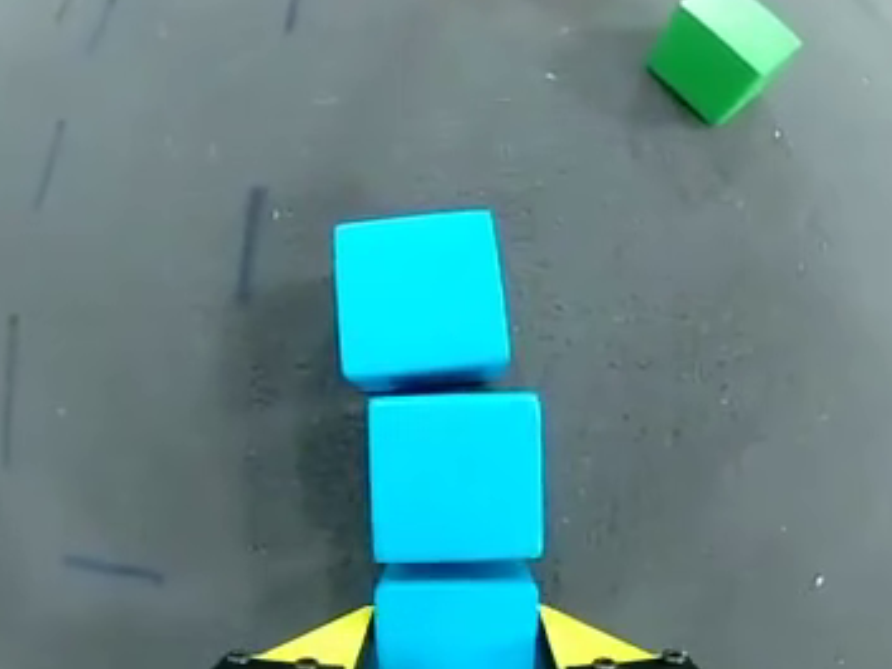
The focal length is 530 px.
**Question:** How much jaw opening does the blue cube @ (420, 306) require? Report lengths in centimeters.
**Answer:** Around 3.0 centimeters.

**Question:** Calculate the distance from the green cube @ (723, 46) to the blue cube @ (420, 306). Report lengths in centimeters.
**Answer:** Around 10.8 centimeters.

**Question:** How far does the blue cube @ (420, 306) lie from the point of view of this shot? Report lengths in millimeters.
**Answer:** Around 93 millimeters.

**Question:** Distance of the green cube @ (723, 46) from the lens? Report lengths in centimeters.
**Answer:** Around 10.0 centimeters.

